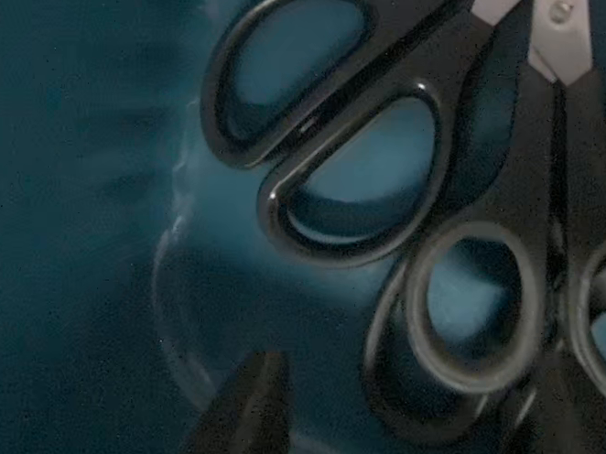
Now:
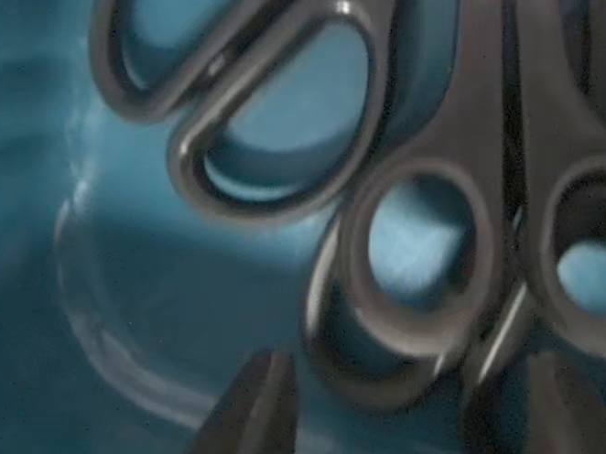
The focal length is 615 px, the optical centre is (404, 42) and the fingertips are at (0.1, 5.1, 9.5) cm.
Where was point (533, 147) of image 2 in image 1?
[575, 220]
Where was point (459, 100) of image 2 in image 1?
[512, 173]
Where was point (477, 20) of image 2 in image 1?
[531, 106]
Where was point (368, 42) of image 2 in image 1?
[437, 117]
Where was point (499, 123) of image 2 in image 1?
[546, 196]
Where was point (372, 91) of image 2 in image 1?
[437, 159]
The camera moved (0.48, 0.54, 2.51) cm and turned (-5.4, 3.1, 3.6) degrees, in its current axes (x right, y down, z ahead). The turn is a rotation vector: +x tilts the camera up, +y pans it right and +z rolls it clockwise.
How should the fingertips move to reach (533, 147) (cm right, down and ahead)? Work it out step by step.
Match in image 1: (575, 220)
Lens distortion: small, but non-square pixels can throw off triangulation
Depth ≈ 11.4 cm
Right of the camera = (x - centre x) × depth / focal length = (533 - 404) × 11.4 / 615 = 2.4 cm
Down from the camera = (y - centre y) × depth / focal length = (147 - 42) × 11.4 / 615 = 1.9 cm
From the fingertips = (right, down, depth) - fingertips = (2.4, 1.9, 11.4) - (0.1, 5.1, 9.5) = (2.3, -3.2, 1.9) cm
Would the fingertips close on that exact spot? no
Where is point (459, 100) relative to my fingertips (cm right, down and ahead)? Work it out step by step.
Match in image 1: (512, 173)
Lens distortion: small, but non-square pixels can throw off triangulation
Depth ≈ 11.7 cm
Right of the camera = (x - centre x) × depth / focal length = (459 - 404) × 11.7 / 615 = 1.0 cm
Down from the camera = (y - centre y) × depth / focal length = (100 - 42) × 11.7 / 615 = 1.1 cm
From the fingertips = (right, down, depth) - fingertips = (1.0, 1.1, 11.7) - (0.1, 5.1, 9.5) = (0.9, -4.0, 2.2) cm
Would the fingertips close on that exact spot? no
